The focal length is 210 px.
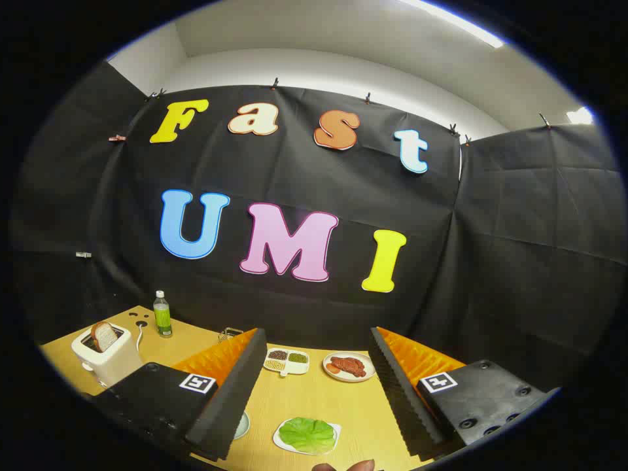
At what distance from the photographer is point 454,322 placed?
76.4 cm

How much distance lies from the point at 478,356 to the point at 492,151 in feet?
3.722

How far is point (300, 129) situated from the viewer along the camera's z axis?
838mm

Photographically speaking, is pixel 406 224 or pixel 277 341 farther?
pixel 406 224

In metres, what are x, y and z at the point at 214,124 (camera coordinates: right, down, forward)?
(-0.464, -0.593, 0.792)

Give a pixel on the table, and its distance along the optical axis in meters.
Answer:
(316,399), 0.432 meters

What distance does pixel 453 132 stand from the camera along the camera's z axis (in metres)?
0.937

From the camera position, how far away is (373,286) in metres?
0.855

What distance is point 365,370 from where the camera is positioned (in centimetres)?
58.0

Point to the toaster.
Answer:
[106,358]

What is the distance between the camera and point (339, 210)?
0.846 metres

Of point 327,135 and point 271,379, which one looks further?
point 327,135

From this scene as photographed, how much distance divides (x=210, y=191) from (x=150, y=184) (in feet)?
1.135

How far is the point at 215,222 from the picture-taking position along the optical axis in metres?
0.788

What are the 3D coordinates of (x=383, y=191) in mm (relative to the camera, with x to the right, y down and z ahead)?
(298, -221, 875)

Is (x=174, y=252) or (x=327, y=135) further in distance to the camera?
(x=327, y=135)

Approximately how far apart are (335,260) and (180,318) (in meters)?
0.762

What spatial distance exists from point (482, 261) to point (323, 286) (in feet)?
2.363

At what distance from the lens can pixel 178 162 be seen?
0.770 m
